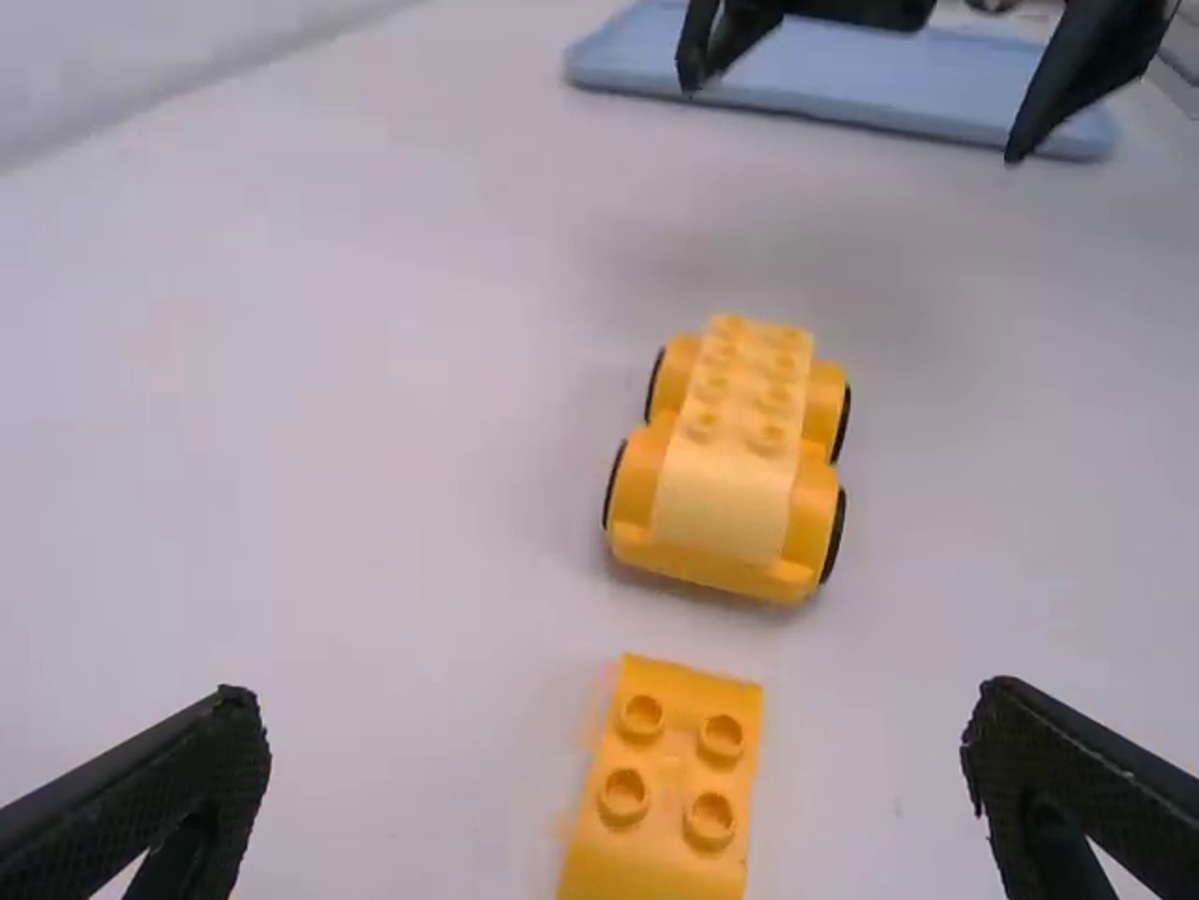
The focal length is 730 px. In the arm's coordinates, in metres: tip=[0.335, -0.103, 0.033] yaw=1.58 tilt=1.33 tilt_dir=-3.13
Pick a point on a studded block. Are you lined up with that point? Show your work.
Studded block: at (666, 790)
Going straight down, the gripper lands at: (622, 872)
Gap right in the image ≈ 0.009 m
Gap up in the image ≈ 0.015 m
Image right, in the arm's axes = (cos(yaw), sin(yaw)) = (cos(1.58), sin(1.58)) = (-0.009, 1.000)
Image up, in the arm's axes = (-sin(yaw), cos(yaw)) = (-1.000, -0.009)
Move = gap right * image right + gap up * image up = 0.009 * (-0.009, 1.000) + 0.015 * (-1.000, -0.009) = (-0.015, 0.009) m
New position = tip + move = (0.335, -0.103) + (-0.015, 0.009) = (0.320, -0.094) m
Length of the move = sqrt((-0.015)^2 + 0.009^2) = 0.017 m
Lined up (within 0.02 m)? 0.017 < 0.02, so yes
